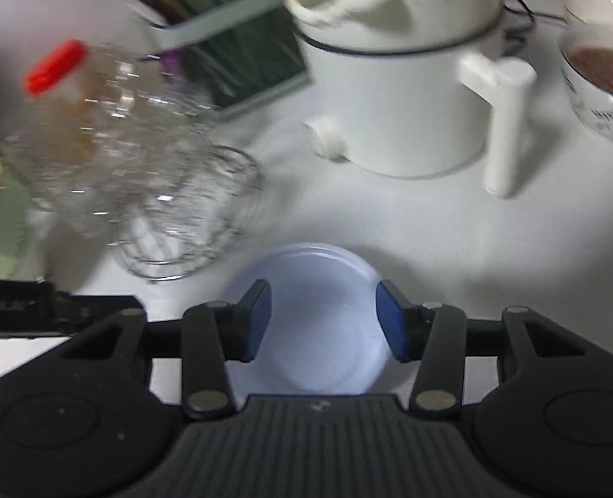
Question: Order the surface at (48, 27) and the surface at (502, 188) by distance to the camera: which is closest?
Answer: the surface at (502, 188)

Question: Point to the red-capped jar, then give the depth in mm.
Answer: (60, 102), 329 mm

Question: How far is the surface at (52, 119) from me, looking through this camera?
Answer: about 311 mm

Question: Where in the image do you see a white bowl, and how far from the camera (in mm)?
Answer: (604, 11), 298 mm

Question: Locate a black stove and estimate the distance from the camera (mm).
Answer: not in the image

